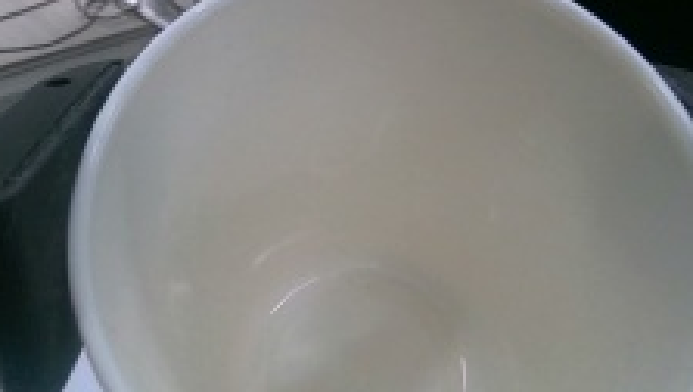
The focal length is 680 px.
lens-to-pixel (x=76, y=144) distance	8.6cm
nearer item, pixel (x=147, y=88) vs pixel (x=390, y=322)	pixel (x=147, y=88)
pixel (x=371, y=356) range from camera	13.4cm
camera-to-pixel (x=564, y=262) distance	10.9cm
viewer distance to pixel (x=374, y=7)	10.7cm
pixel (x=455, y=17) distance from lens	10.6cm
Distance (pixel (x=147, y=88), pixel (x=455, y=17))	4.9cm
